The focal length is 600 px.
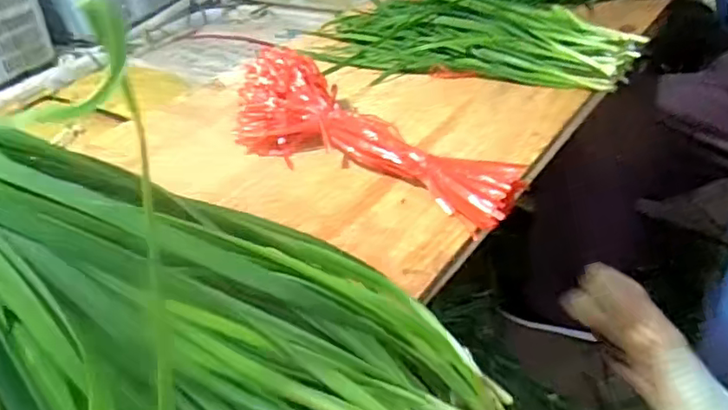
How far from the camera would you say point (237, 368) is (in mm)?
240

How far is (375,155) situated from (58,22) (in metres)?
1.51

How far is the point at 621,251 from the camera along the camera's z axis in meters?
1.09

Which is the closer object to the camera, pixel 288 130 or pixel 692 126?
pixel 288 130

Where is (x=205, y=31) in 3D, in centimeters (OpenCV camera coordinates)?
(-47.2, -51.7, 179.8)

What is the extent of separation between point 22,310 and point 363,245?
315 millimetres

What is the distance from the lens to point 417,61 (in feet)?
2.57

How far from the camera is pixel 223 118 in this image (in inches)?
28.07

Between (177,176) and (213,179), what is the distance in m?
0.04

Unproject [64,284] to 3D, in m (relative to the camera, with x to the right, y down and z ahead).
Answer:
(-0.111, 0.030, 0.223)

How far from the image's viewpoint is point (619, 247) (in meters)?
1.09

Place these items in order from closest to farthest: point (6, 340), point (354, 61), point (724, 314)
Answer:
point (6, 340)
point (354, 61)
point (724, 314)

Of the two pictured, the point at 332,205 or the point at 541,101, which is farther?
the point at 541,101

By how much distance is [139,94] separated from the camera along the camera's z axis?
1.37 metres

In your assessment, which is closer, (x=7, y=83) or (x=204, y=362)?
(x=204, y=362)

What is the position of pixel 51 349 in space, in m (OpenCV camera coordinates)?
(-0.111, 0.051, 0.214)

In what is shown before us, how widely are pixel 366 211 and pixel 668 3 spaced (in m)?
0.68

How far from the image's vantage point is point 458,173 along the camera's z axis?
525mm

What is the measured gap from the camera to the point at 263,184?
60.0 centimetres

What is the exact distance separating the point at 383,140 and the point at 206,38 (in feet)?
4.29

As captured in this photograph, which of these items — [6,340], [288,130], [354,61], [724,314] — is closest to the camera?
[6,340]

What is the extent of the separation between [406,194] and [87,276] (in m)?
0.36

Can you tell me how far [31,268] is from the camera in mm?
222
